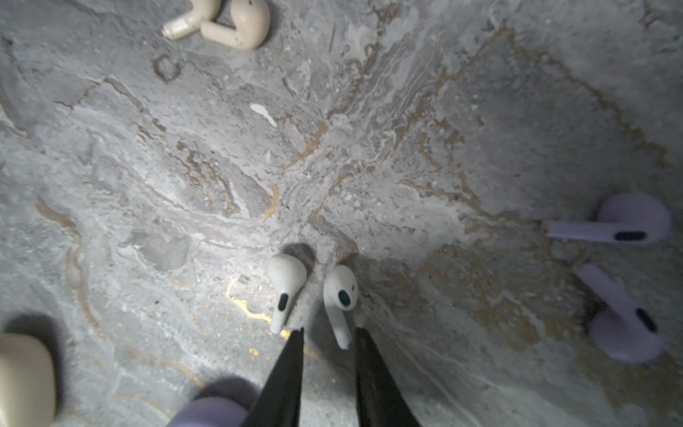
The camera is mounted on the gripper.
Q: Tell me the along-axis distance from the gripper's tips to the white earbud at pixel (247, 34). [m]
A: About 0.052 m along the axis.
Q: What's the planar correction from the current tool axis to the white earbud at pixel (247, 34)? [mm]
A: It's 31 mm left and 102 mm up in the gripper's frame.
